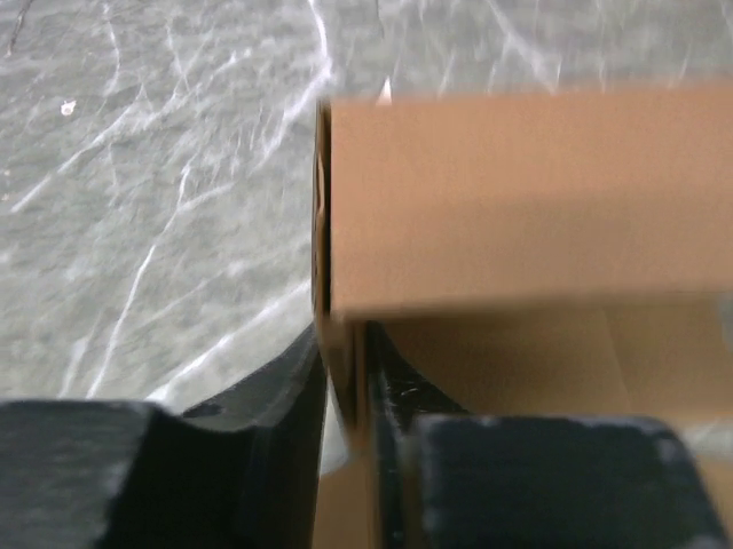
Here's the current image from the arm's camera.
Farther one, point (49, 277) or point (612, 247)?
[A] point (49, 277) [B] point (612, 247)

A

I'm trying to figure out if point (361, 469) or point (590, 138) is closer to the camera. Which?
[A] point (361, 469) [B] point (590, 138)

B

Which of these two is further from the camera: point (289, 332), point (506, 46)?
[A] point (506, 46) [B] point (289, 332)

A

Along the viewing direction, how far away is point (56, 327)?
[A] 191 mm [B] 92 mm

A

